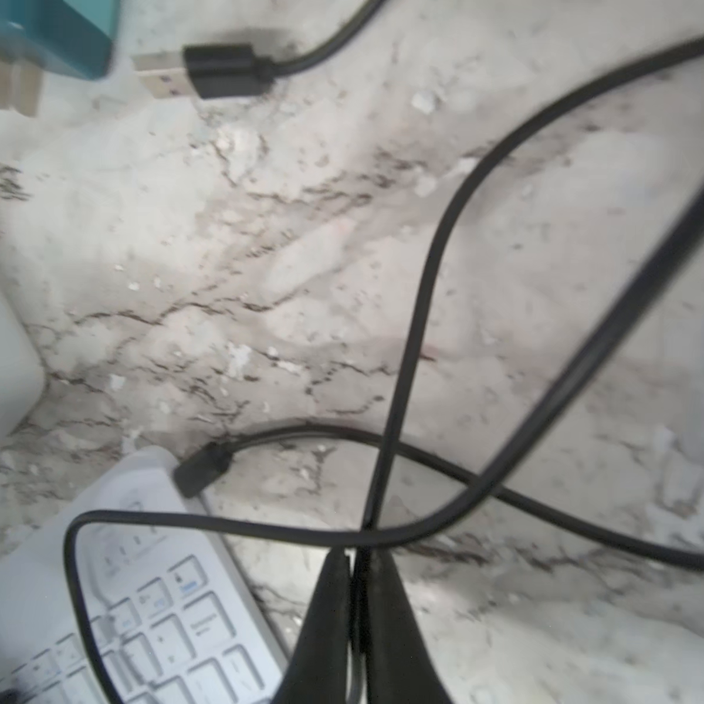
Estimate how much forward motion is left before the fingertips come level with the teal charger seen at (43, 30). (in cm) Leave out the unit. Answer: 6.9
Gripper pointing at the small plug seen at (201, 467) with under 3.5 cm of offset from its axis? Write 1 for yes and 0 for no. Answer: 0
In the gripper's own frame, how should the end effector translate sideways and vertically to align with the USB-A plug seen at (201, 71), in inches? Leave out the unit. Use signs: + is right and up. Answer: (-1.5, 4.0)
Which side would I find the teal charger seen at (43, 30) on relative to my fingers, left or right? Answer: left
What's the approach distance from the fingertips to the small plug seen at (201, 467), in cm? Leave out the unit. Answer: 3.0
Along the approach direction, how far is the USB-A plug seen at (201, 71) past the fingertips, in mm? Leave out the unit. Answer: 54
